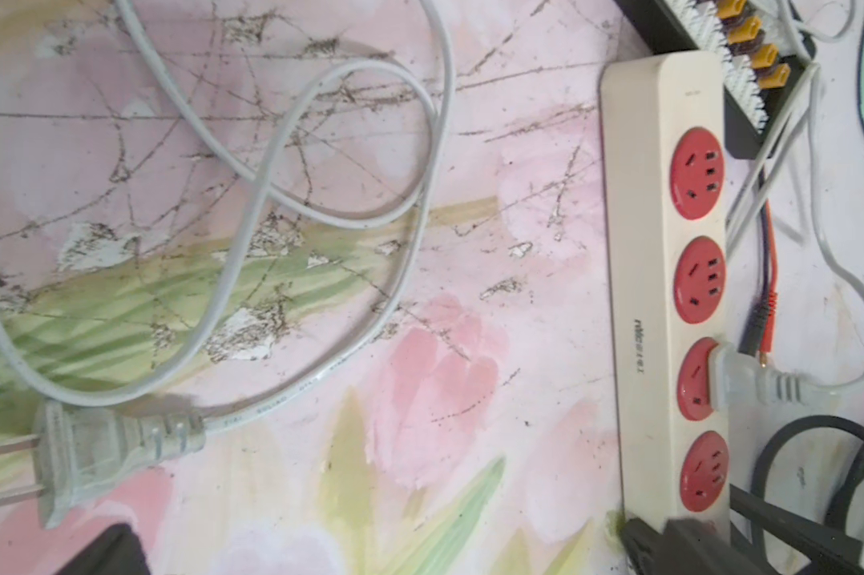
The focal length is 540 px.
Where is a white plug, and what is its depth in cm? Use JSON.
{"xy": [95, 444], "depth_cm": 14.6}
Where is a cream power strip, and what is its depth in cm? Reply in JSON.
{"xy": [662, 94], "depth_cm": 22.2}
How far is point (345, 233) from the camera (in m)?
0.193
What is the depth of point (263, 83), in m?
0.174
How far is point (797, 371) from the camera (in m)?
0.353
